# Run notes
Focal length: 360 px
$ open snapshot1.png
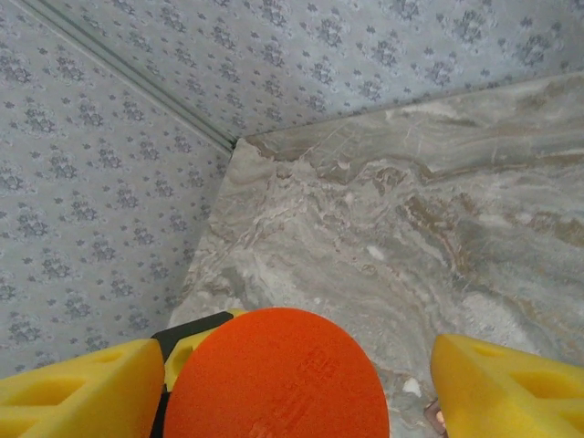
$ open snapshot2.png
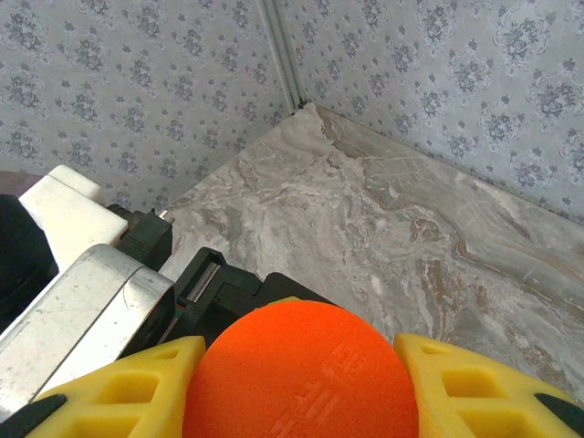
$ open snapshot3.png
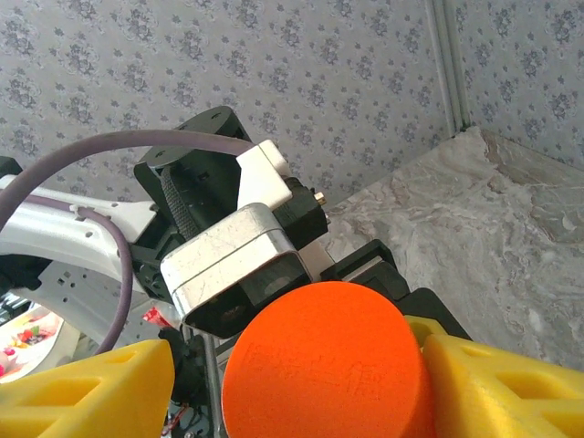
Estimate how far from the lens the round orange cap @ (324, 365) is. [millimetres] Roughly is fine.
about 82 mm
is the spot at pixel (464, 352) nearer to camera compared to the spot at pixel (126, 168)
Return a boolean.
true
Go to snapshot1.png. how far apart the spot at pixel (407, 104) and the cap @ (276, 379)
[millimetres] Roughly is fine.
about 611 mm
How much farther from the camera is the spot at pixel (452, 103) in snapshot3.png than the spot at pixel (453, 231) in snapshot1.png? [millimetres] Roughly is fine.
379 mm
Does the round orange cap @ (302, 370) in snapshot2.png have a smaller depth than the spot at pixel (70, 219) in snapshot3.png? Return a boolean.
true
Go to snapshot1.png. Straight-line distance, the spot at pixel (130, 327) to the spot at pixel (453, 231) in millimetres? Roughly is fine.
about 661 mm
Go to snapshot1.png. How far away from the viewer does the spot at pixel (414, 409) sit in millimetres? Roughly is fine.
about 399 mm
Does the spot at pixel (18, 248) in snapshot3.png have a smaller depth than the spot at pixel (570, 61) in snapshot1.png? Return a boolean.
true
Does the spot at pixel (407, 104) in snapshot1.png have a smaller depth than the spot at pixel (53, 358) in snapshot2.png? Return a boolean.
false
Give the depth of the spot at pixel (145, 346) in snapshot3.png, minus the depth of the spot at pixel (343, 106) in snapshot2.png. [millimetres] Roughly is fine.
-704 mm
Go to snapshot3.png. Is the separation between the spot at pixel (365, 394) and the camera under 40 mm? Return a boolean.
false
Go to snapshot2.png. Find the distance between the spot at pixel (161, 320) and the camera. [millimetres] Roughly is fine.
about 100 mm
